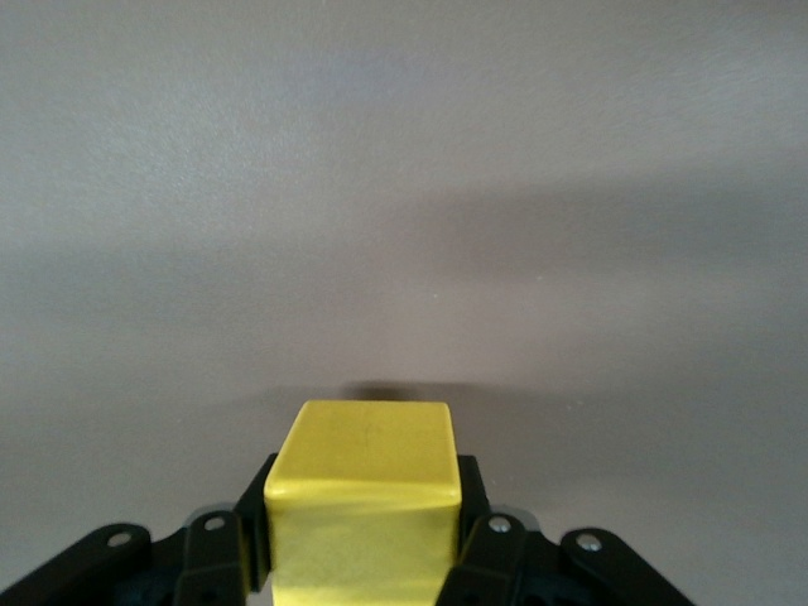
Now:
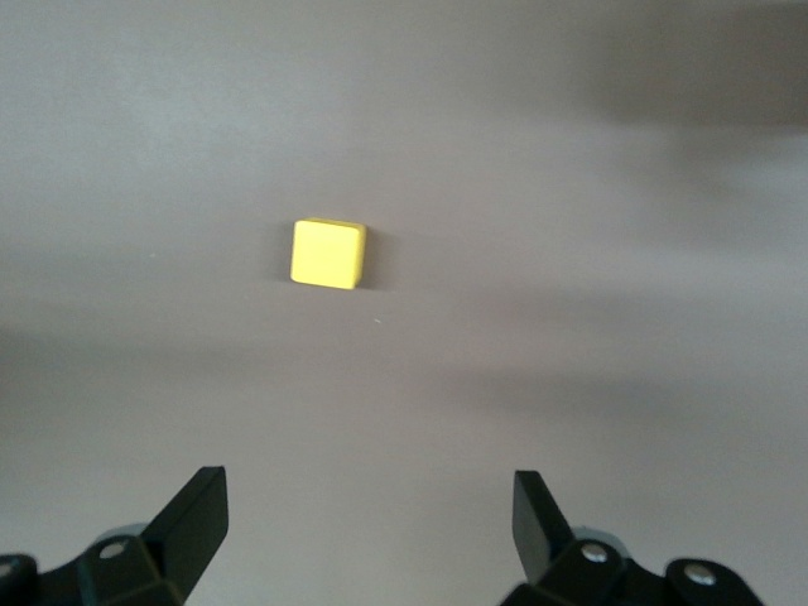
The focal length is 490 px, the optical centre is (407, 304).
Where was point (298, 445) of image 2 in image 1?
out of view
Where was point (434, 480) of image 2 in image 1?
out of view
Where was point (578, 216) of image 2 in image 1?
out of view
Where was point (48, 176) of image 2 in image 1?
out of view
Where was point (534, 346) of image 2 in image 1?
out of view
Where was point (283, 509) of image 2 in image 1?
out of view
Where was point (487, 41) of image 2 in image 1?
out of view
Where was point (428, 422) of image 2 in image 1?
out of view
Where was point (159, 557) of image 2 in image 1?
on the gripper
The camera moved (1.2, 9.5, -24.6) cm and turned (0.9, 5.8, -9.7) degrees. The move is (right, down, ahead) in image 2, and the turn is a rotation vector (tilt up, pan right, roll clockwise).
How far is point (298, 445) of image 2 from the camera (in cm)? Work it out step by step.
Match in image 1: out of view, so can't triangulate
Depth by eye ~ 47.7 cm
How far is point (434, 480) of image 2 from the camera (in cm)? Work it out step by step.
Match in image 1: out of view, so can't triangulate
Depth by eye ~ 48.2 cm
